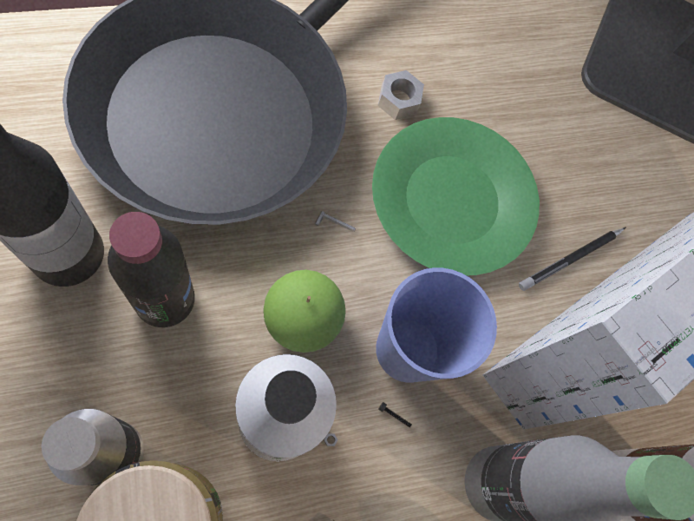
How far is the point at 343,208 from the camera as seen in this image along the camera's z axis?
1.931 feet

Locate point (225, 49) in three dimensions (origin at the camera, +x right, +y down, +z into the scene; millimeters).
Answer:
(-117, -204, 620)

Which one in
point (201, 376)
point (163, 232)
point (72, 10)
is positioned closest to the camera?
point (163, 232)

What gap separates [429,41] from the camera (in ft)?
2.174

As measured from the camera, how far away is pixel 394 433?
1.741ft

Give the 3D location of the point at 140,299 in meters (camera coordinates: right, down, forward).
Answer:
(-0.144, 0.027, 0.448)

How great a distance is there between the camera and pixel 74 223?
456 millimetres

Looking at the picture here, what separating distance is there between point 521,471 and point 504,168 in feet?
0.983

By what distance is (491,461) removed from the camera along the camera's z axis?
0.482 metres

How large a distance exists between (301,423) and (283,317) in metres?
0.116

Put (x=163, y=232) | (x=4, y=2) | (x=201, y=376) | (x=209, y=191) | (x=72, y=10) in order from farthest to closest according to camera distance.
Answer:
(x=4, y=2), (x=72, y=10), (x=209, y=191), (x=201, y=376), (x=163, y=232)

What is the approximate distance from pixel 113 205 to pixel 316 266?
184 mm

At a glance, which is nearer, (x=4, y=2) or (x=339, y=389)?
(x=339, y=389)

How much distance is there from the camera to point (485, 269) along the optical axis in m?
0.571

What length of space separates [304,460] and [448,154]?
31.0 centimetres

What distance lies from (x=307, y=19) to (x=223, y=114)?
117 mm

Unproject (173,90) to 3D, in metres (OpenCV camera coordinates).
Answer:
(-0.162, -0.157, 0.597)

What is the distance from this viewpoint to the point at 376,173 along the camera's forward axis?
58.6cm

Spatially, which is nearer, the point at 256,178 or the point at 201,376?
the point at 201,376

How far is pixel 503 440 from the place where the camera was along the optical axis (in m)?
0.542

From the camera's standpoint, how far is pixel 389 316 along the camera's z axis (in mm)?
451

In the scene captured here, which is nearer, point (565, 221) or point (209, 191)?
point (209, 191)

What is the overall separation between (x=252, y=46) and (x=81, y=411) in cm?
37.9
